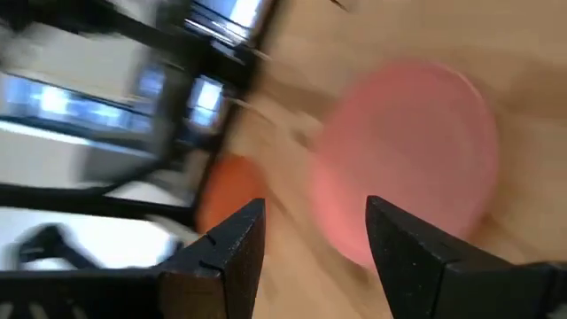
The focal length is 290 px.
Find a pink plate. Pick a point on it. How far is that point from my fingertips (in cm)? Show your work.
Where the fingertips would meet: at (317, 209), depth ≈ 10.9 cm
Pink plate: at (406, 150), depth ≈ 28.3 cm
Forward = object depth - fingertip depth = 28.3 - 10.9 = 17.4 cm
Right of the fingertips ≈ 10.5 cm
Down from the fingertips ≈ -2.9 cm
Straight-line distance = sqrt(forward^2 + right^2 + down^2) = sqrt(17.4^2 + 10.5^2 + (-2.9)^2) = 20.5 cm
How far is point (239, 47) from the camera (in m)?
0.593
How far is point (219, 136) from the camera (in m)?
0.658
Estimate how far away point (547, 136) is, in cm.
19.6
